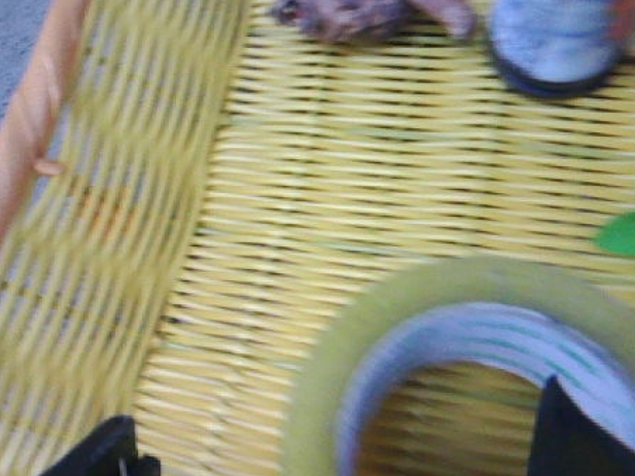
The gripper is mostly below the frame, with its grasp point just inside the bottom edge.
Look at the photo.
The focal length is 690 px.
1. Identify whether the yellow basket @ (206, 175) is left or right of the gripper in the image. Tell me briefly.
Left, that's it.
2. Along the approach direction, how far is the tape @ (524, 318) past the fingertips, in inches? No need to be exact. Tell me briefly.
Roughly 3 in.
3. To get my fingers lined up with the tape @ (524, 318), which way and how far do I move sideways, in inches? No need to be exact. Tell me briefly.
About 2 in to the right.
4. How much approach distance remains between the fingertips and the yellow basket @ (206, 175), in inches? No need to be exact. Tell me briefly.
Still 7 in.
